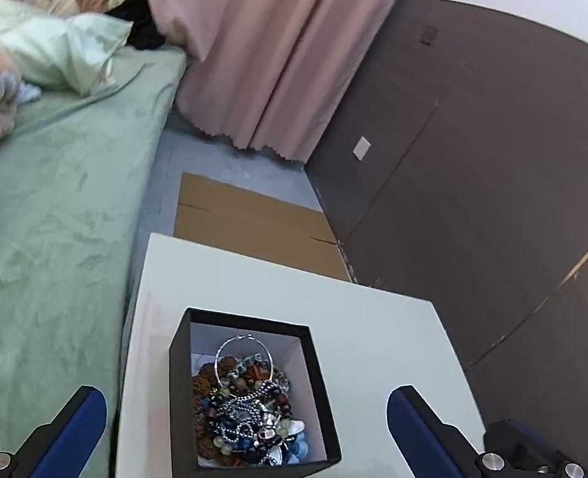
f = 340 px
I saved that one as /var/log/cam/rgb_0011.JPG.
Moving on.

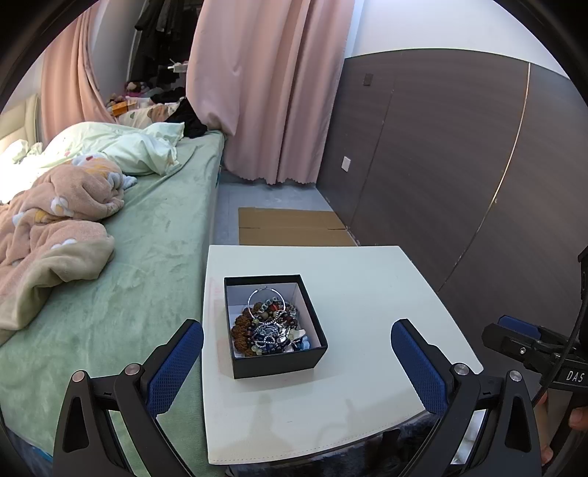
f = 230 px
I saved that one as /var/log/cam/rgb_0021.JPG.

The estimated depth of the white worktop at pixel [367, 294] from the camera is 384 mm.
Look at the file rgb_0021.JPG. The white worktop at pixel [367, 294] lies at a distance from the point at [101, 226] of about 524 mm.
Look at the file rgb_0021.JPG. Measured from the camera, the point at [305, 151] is 1585 mm away.
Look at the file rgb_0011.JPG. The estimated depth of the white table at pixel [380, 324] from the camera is 420 mm.
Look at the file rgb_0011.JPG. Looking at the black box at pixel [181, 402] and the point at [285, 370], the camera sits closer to the black box at pixel [181, 402].
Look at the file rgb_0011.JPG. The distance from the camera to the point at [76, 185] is 353 mm.
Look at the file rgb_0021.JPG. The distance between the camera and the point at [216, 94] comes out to 1110 mm.
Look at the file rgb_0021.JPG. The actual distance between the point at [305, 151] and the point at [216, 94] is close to 793 mm.
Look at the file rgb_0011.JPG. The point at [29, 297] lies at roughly 217 mm from the camera.
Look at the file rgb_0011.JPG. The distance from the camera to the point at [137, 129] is 538 mm.
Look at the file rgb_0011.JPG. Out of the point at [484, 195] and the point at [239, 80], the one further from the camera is the point at [239, 80].
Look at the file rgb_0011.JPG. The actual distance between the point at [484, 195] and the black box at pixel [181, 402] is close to 924 mm.
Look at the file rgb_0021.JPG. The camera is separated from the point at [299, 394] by 230 mm.
